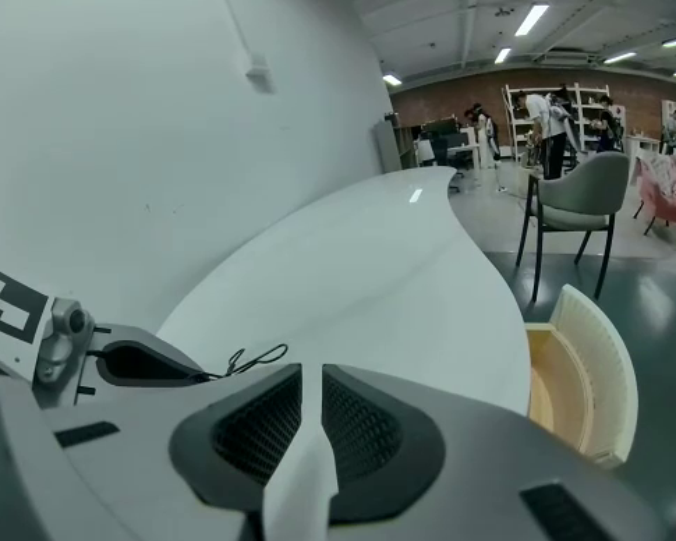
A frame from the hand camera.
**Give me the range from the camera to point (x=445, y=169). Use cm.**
77.4 centimetres

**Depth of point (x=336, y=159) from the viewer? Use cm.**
103.2 centimetres

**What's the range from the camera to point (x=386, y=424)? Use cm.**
6.5 centimetres

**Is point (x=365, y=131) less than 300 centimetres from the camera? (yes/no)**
yes

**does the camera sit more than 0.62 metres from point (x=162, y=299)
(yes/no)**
no

